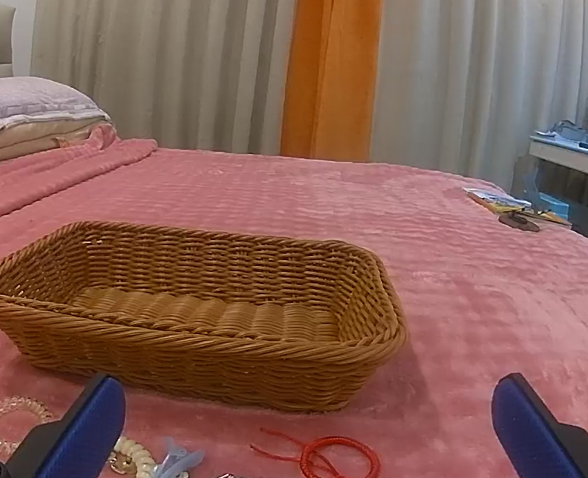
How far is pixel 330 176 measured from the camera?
1.17 m

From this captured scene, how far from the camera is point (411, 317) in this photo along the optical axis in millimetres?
394

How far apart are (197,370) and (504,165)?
7.047ft

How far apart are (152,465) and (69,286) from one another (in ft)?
0.70

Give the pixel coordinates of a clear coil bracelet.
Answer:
(8, 422)

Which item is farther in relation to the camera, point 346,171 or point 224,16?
point 224,16

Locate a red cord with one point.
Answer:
[335,468]

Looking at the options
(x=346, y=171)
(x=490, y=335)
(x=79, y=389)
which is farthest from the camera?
(x=346, y=171)

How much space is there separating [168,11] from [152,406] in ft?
6.80

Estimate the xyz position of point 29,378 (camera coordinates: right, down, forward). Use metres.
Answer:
(-0.180, 0.092, 0.253)

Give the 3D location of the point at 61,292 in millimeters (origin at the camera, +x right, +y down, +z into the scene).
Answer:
(-198, 44, 341)

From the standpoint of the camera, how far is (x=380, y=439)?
238mm

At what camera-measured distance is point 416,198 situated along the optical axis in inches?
37.50

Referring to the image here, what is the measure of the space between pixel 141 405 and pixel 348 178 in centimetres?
95.1

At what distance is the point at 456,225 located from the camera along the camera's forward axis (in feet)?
2.47

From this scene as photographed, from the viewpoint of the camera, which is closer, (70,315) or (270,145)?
(70,315)

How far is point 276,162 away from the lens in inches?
52.13

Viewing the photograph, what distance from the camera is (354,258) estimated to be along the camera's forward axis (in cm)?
38.0

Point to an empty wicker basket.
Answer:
[190, 314]

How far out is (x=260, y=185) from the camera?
0.95 m
